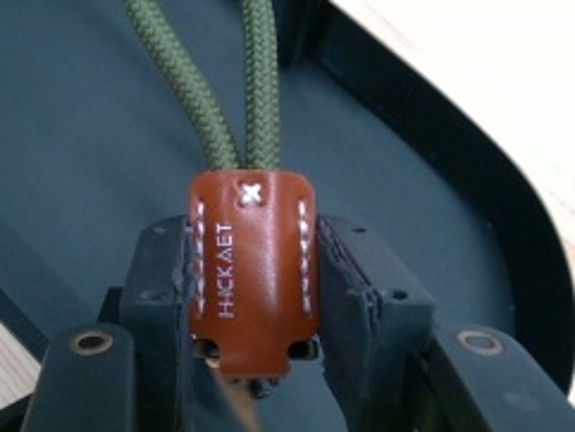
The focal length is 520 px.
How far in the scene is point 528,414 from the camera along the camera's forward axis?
61 mm

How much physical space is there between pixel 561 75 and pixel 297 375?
0.167m

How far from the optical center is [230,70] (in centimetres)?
20.8

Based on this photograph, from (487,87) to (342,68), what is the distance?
0.063m

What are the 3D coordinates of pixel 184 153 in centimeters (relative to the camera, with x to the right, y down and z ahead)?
(-4.0, -2.4, 19.6)

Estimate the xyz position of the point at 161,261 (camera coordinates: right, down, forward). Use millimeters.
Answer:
(-21, 8, 84)

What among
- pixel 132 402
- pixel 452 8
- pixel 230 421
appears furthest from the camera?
pixel 452 8

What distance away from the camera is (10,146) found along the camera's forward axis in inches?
7.28

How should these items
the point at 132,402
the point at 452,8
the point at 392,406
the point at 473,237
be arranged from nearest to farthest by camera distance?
the point at 132,402 < the point at 392,406 < the point at 473,237 < the point at 452,8

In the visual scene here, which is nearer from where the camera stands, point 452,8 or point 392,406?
point 392,406

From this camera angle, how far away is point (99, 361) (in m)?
0.063

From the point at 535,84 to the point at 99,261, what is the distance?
19.1cm

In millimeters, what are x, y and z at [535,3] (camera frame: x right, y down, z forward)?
(105, -91, 243)

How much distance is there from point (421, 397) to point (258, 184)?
44 mm

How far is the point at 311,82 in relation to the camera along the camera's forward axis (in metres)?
0.212

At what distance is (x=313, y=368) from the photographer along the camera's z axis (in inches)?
7.21

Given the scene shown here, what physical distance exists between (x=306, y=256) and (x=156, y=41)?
0.055 m

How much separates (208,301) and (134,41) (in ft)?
0.488

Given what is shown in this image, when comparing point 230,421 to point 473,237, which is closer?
point 230,421

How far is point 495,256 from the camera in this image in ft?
0.676

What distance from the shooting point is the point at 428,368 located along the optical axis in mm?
76

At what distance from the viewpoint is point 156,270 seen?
0.081 metres
